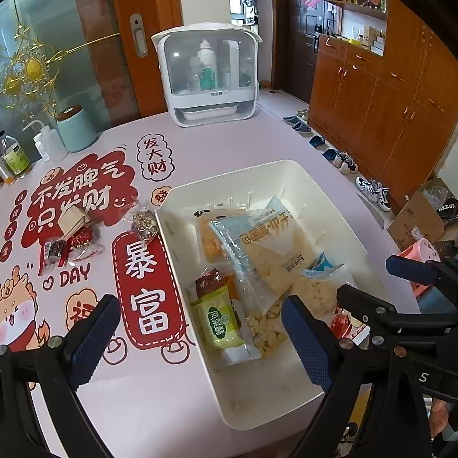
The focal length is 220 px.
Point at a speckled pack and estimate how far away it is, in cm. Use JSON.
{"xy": [145, 224], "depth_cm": 35.2}
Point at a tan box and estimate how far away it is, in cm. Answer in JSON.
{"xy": [73, 218], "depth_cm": 36.1}
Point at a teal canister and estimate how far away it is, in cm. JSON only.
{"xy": [76, 129], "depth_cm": 51.4}
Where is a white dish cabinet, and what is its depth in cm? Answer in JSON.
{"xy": [207, 70], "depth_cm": 44.7}
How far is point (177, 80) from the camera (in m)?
0.45
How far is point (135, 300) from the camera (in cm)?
31.1
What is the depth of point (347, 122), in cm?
133.6
